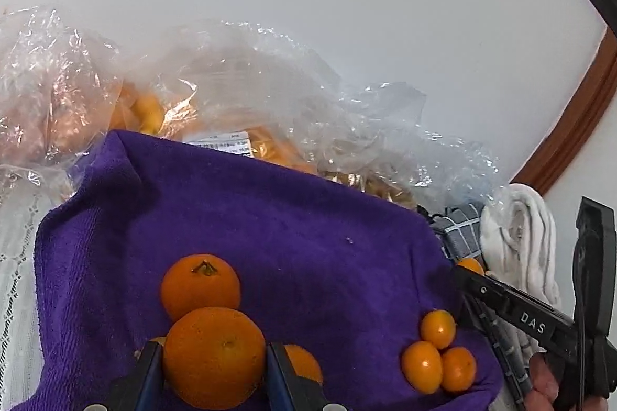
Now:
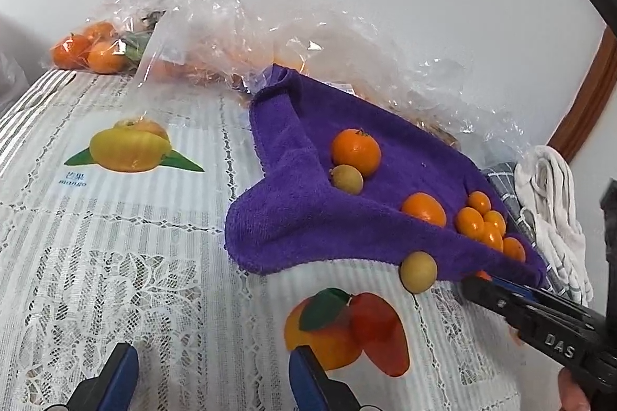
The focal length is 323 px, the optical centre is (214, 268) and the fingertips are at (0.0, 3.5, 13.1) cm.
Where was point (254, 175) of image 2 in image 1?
[31, 367]
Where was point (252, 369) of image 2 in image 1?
out of view
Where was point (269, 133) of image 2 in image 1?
[54, 293]
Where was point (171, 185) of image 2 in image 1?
out of view
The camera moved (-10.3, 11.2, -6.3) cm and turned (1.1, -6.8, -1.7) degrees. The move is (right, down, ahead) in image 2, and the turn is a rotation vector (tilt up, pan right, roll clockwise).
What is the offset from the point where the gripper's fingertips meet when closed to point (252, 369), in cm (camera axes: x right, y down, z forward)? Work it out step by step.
Same point in image 1: out of view, so can't triangulate
Depth ≈ 13.2 cm
Right of the camera ≈ 1.6 cm
Down from the camera ≈ 4.3 cm
Offset = (right, down, depth) − fingertips = (1.6, 4.3, 13.2) − (0.0, 3.5, 13.1) = (1.6, 0.8, 0.1) cm
Between the fingers? yes
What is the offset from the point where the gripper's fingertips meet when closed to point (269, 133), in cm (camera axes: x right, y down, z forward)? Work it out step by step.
Same point in image 1: (54, 293)
Lens distortion: too large to triangulate
Depth ≈ 21.3 cm
Right of the camera ≈ 3.9 cm
Down from the camera ≈ -9.7 cm
Offset = (right, down, depth) − fingertips = (3.9, -9.7, 21.3) − (0.0, 3.5, 13.1) = (3.9, -13.2, 8.2) cm
Between the fingers? no
